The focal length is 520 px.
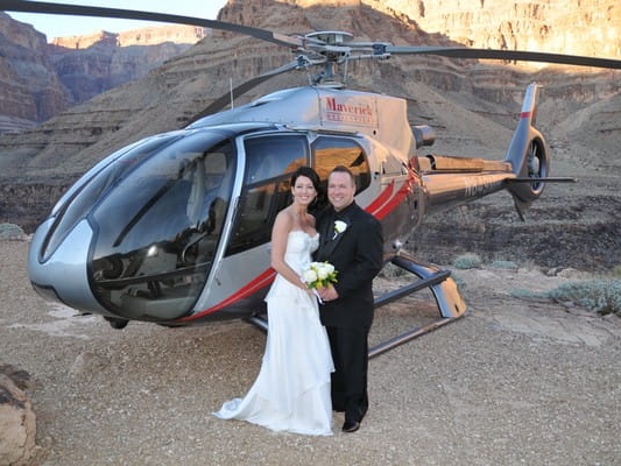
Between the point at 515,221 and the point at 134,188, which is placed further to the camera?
the point at 515,221

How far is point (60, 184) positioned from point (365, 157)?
5110 cm

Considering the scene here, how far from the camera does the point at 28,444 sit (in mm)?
2988

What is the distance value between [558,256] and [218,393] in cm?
2793

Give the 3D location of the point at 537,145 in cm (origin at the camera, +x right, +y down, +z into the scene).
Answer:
(406, -157, 929)

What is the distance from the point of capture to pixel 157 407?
384 centimetres

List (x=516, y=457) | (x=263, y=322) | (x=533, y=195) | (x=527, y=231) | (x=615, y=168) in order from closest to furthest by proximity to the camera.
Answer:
1. (x=516, y=457)
2. (x=263, y=322)
3. (x=533, y=195)
4. (x=527, y=231)
5. (x=615, y=168)

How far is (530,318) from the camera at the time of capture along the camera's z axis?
669 centimetres

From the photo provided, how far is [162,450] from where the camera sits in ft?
10.7

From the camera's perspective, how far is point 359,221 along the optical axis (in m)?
3.36

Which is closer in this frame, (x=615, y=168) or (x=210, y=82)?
(x=615, y=168)

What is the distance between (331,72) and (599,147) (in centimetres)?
7639

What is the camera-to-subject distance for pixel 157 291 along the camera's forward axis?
3638mm

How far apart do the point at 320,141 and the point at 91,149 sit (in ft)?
238

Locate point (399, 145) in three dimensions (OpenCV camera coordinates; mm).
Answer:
(1026, -1020, 6022)

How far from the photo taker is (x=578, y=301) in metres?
7.48

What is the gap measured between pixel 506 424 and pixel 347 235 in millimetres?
1872

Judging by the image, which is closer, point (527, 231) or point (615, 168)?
point (527, 231)

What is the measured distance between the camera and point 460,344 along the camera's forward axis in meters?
5.55

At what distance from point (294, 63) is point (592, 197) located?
38480mm

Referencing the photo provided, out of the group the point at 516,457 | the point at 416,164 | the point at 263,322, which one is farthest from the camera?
the point at 416,164

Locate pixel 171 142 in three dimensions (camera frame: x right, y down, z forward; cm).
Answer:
(-108, -71, 407)

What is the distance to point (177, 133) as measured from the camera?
14.1 ft
